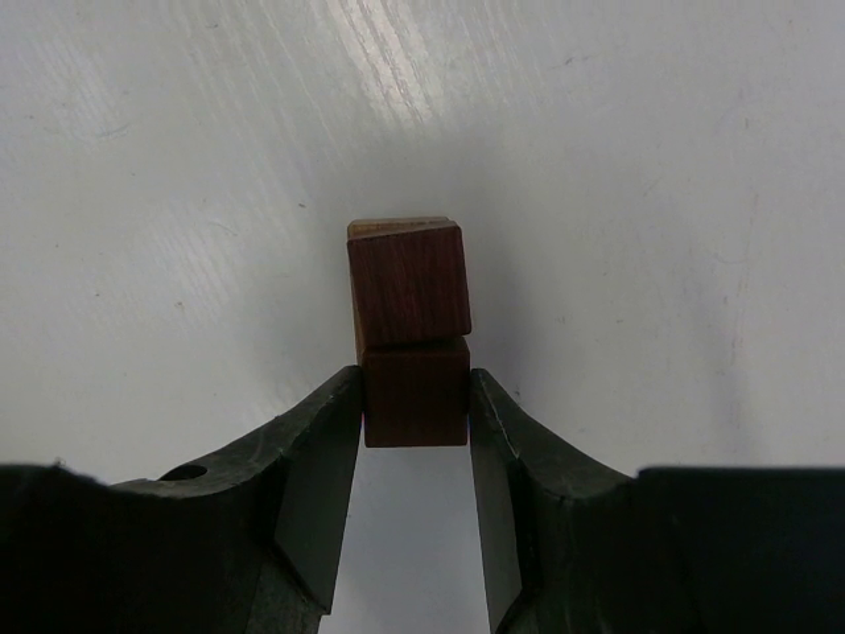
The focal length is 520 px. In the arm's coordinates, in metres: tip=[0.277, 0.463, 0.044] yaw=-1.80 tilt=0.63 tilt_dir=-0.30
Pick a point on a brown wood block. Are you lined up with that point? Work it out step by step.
Brown wood block: at (409, 271)
Spot straight below the gripper: (413, 379)
Error right in the image ~ 0.000 m
Error up in the image ~ 0.033 m
Image right, in the arm's axes = (cos(yaw), sin(yaw)) = (cos(-1.80), sin(-1.80)) = (-0.227, -0.974)
Image up, in the arm's axes = (-sin(yaw), cos(yaw)) = (0.974, -0.227)
Move = error right * image right + error up * image up = 0.000 * (-0.227, -0.974) + 0.033 * (0.974, -0.227) = (0.032, -0.007) m
New position = tip + move = (0.277, 0.463) + (0.032, -0.007) = (0.309, 0.456) m
Length of the move = sqrt(0.032**2 + (-0.007)**2) = 0.033 m
Lined up (within 0.02 m)? 0.033 >= 0.02, so no
